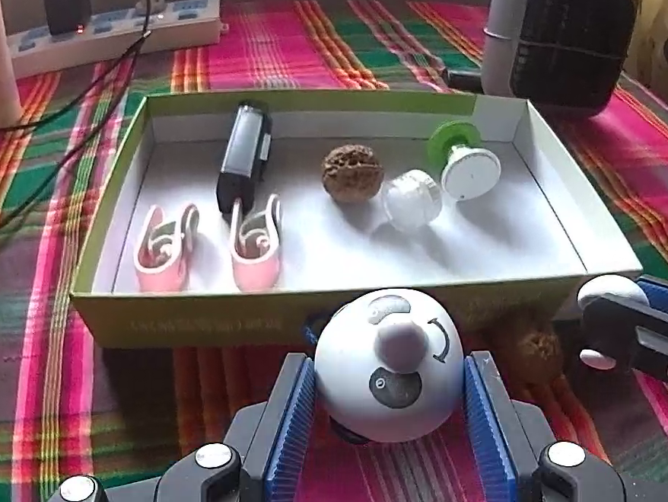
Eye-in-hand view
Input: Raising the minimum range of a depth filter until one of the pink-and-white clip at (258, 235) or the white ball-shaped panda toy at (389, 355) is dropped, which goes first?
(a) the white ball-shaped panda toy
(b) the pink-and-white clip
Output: (a) the white ball-shaped panda toy
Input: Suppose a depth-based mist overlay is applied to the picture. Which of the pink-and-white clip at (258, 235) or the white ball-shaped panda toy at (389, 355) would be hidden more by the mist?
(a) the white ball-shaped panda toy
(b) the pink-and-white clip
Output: (b) the pink-and-white clip
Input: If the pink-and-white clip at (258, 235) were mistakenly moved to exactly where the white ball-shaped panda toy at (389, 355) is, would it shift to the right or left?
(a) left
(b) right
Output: (b) right
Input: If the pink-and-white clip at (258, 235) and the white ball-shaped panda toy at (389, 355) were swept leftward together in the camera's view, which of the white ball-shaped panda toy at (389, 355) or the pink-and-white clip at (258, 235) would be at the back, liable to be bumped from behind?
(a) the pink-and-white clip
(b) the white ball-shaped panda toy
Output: (b) the white ball-shaped panda toy
